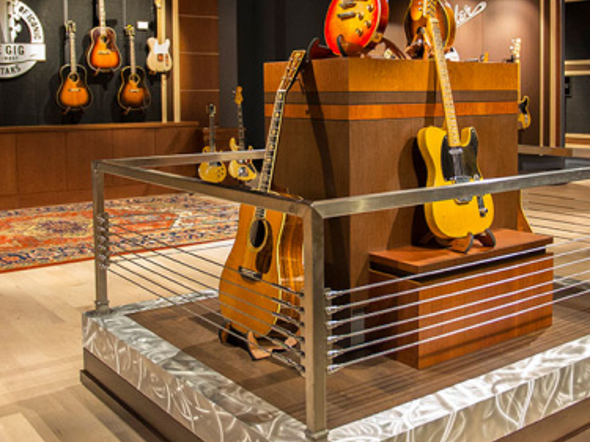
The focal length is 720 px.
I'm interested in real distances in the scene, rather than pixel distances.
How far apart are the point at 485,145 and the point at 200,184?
1.35 metres

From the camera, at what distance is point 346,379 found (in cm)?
237

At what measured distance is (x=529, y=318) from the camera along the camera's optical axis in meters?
2.73

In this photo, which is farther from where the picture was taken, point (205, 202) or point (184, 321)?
point (205, 202)

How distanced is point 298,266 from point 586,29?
37.6ft

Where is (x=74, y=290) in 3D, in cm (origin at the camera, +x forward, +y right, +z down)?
(459, -134, 40)

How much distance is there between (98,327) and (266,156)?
1.05 m

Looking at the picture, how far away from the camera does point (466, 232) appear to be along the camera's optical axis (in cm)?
260

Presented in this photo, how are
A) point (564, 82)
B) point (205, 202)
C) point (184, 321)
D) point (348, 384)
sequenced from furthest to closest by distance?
point (564, 82)
point (205, 202)
point (184, 321)
point (348, 384)

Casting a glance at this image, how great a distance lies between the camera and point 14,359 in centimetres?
350

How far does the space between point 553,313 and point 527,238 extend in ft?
1.46

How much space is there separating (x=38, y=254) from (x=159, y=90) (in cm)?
373

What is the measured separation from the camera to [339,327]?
105 inches

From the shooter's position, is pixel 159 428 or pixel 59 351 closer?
pixel 159 428

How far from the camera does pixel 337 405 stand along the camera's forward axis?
219 cm

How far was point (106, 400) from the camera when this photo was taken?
9.86 ft

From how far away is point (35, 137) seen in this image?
7717 millimetres

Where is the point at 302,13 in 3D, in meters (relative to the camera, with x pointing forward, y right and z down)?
(9.94, 0.12, -2.94)

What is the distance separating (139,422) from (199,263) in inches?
89.0

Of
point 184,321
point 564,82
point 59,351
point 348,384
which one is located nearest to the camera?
point 348,384

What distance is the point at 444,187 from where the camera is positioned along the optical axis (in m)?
1.93

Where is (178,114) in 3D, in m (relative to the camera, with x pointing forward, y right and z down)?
(8.90, -1.42, -1.34)

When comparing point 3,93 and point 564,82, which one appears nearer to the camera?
point 3,93
